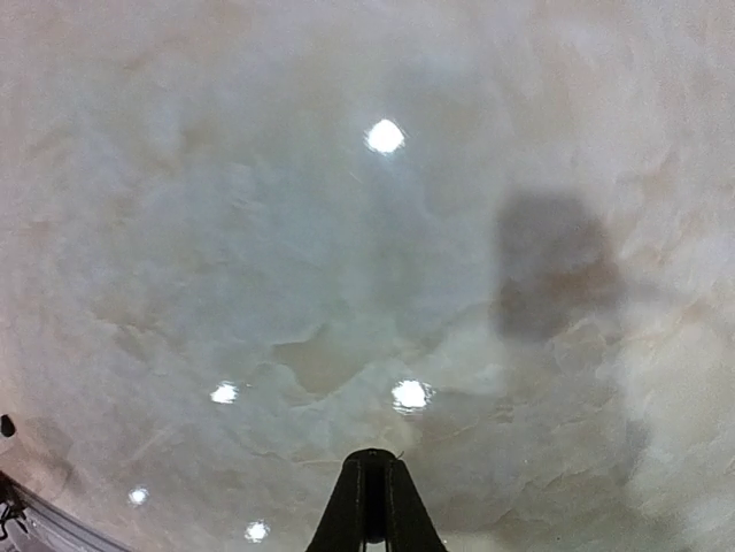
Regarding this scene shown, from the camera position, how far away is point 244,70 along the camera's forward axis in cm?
13.9

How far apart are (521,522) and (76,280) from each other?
27.3 centimetres

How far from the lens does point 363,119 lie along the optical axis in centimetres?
13.3

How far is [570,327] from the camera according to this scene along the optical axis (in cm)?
13.0

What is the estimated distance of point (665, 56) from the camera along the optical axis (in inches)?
3.97

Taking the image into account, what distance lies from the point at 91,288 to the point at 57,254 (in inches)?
1.53

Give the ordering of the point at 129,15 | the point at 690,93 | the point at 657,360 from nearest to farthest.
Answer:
1. the point at 690,93
2. the point at 657,360
3. the point at 129,15

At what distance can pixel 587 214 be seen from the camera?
0.12 m

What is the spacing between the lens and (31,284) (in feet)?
0.66

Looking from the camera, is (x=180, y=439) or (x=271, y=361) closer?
(x=271, y=361)

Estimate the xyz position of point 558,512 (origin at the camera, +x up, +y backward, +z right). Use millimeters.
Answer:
(-112, -146, 89)

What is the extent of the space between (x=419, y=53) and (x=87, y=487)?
38.4 centimetres

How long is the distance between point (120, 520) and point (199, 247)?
26.8 cm

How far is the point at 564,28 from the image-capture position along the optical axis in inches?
4.30

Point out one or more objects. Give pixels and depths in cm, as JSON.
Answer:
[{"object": "black earbud", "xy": [372, 491], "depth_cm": 8.2}]

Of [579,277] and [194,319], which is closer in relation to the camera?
[579,277]

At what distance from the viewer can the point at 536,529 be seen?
5.92 inches

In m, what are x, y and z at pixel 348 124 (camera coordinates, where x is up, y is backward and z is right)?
(0.054, -0.135, -0.007)
